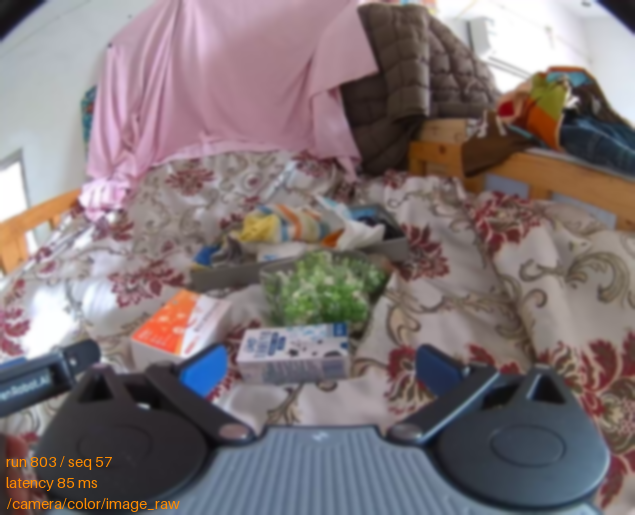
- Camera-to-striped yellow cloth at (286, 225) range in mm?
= 471
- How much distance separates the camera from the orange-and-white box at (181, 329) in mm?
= 295
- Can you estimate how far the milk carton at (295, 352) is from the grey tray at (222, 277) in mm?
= 227
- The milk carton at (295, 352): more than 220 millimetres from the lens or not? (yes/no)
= Yes.
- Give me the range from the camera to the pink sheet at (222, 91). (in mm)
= 979
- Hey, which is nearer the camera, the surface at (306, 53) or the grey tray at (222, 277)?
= grey tray at (222, 277)
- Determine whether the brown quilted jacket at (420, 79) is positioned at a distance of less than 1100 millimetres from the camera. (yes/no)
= Yes.
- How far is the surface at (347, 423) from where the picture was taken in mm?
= 225
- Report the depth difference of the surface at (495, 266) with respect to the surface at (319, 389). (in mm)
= 73
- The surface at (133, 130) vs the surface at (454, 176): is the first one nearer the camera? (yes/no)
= No.
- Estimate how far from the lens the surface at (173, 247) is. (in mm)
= 633
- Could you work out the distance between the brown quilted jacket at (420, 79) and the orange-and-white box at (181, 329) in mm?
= 821
